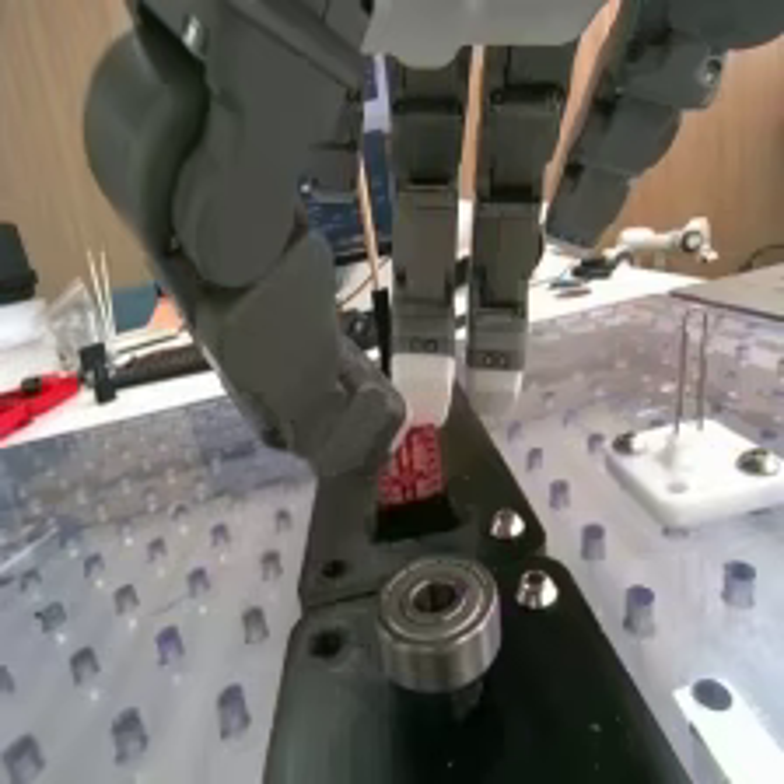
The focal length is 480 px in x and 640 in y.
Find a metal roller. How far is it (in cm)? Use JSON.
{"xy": [439, 621], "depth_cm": 8.5}
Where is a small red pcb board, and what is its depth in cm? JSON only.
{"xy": [414, 470], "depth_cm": 14.7}
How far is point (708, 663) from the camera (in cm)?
9.7
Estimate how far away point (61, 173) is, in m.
2.48
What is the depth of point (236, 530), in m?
0.18
